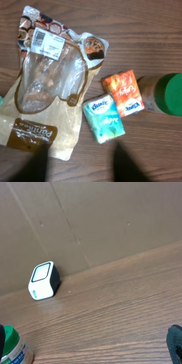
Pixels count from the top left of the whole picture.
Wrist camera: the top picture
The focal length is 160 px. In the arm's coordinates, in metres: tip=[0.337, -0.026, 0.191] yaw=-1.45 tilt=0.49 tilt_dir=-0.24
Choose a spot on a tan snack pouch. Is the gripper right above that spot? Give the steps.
Tan snack pouch: at (42, 96)
Where the gripper would land: (52, 111)
Offset right in the image ≈ -0.017 m
Offset up in the image ≈ 0.025 m
Image right, in the arm's axes = (cos(yaw), sin(yaw)) = (cos(-1.45), sin(-1.45)) = (0.121, -0.993)
Image up, in the arm's axes = (-sin(yaw), cos(yaw)) = (0.993, 0.121)
Move = offset right × image right + offset up × image up = -0.017 × (0.121, -0.993) + 0.025 × (0.993, 0.121) = (0.023, 0.020) m
New position = tip + move = (0.337, -0.026) + (0.023, 0.020) = (0.360, -0.006) m
Distance to move = √(0.023² + 0.020²) = 0.030 m
Lined up (within 0.02 m)? 0.030 ≥ 0.02, so no
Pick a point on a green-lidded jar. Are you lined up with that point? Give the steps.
Green-lidded jar: at (174, 94)
Where the gripper would land: (52, 111)
Offset right in the image ≈ 0.172 m
Offset up in the image ≈ 0.031 m
Image right, in the arm's axes = (cos(yaw), sin(yaw)) = (cos(-1.45), sin(-1.45)) = (0.121, -0.993)
Image up, in the arm's axes = (-sin(yaw), cos(yaw)) = (0.993, 0.121)
Move = offset right × image right + offset up × image up = 0.172 × (0.121, -0.993) + 0.031 × (0.993, 0.121) = (0.052, -0.167) m
New position = tip + move = (0.337, -0.026) + (0.052, -0.167) = (0.389, -0.193) m
Distance to move = √(0.052² + (-0.167)²) = 0.175 m
Lined up (within 0.02 m)? 0.175 ≥ 0.02, so no
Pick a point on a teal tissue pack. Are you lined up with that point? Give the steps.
Teal tissue pack: at (103, 119)
Where the gripper would land: (52, 111)
Offset right in the image ≈ 0.085 m
Offset up in the image ≈ -0.012 m
Image right, in the arm's axes = (cos(yaw), sin(yaw)) = (cos(-1.45), sin(-1.45)) = (0.121, -0.993)
Image up, in the arm's axes = (-sin(yaw), cos(yaw)) = (0.993, 0.121)
Move = offset right × image right + offset up × image up = 0.085 × (0.121, -0.993) + (-0.012) × (0.993, 0.121) = (-0.002, -0.086) m
New position = tip + move = (0.337, -0.026) + (-0.002, -0.086) = (0.335, -0.112) m
Distance to move = √((-0.002)² + (-0.086)²) = 0.086 m
Lined up (within 0.02 m)? 0.086 ≥ 0.02, so no
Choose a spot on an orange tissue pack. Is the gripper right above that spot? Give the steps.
Orange tissue pack: at (126, 93)
Where the gripper would land: (52, 111)
Offset right in the image ≈ 0.127 m
Offset up in the image ≈ 0.032 m
Image right, in the arm's axes = (cos(yaw), sin(yaw)) = (cos(-1.45), sin(-1.45)) = (0.121, -0.993)
Image up, in the arm's axes = (-sin(yaw), cos(yaw)) = (0.993, 0.121)
Move = offset right × image right + offset up × image up = 0.127 × (0.121, -0.993) + 0.032 × (0.993, 0.121) = (0.047, -0.122) m
New position = tip + move = (0.337, -0.026) + (0.047, -0.122) = (0.384, -0.148) m
Distance to move = √(0.047² + (-0.122)²) = 0.131 m
Lined up (within 0.02 m)? 0.131 ≥ 0.02, so no
